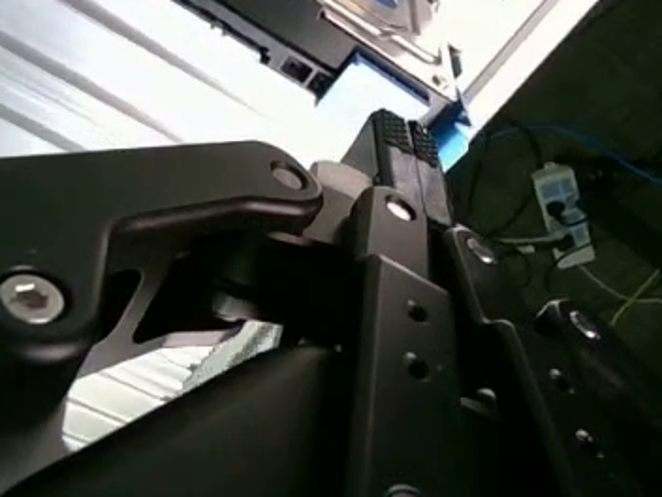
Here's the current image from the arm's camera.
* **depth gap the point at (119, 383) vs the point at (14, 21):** 16.7 cm.
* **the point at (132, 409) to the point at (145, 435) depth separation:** 47.4 cm.
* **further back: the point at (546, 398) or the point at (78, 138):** The point at (78, 138).
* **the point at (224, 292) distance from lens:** 10.9 cm.
